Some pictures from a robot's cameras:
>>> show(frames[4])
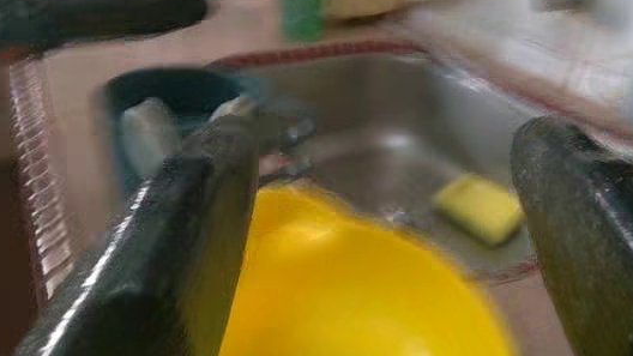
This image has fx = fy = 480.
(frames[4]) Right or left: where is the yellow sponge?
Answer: Right.
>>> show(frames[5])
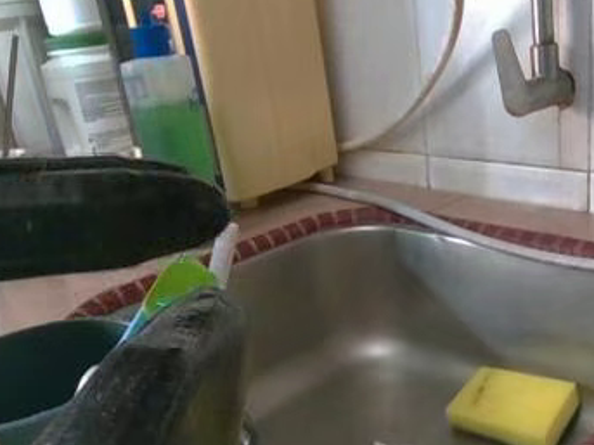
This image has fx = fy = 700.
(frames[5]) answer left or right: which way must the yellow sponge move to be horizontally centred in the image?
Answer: Left.
